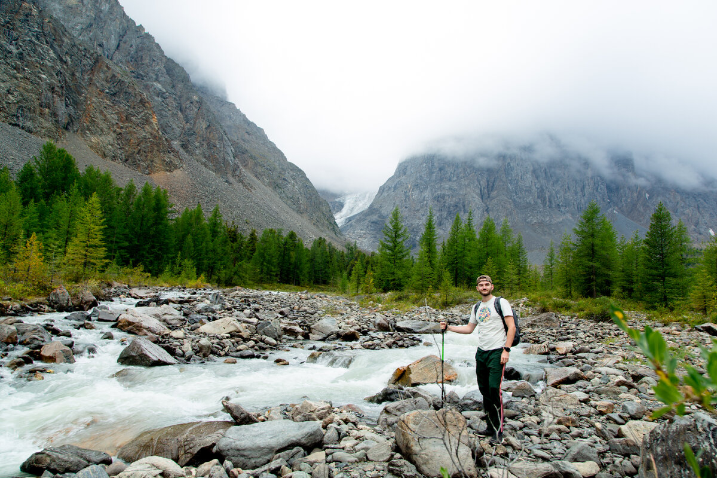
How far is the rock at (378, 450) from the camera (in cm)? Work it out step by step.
Endpoints: (365, 452), (391, 452)
Actual size ≈ 37.3 cm
Apparent size = 391 - 365 = 26 px
Focal length ≈ 340 px
Depth = focal length * actual size / apparent size = 340 * 37.3 / 26 = 487.8 cm
